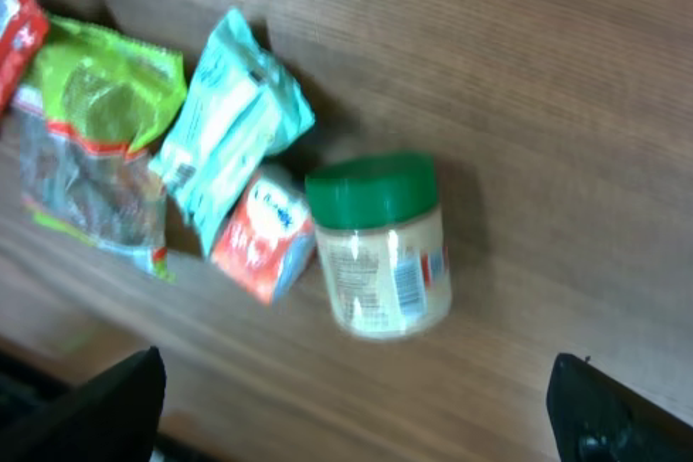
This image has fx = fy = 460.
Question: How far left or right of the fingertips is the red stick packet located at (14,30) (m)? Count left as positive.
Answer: 0.197

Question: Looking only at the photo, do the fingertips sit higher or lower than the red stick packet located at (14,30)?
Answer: lower

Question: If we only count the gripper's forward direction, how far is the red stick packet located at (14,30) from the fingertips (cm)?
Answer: 20.6

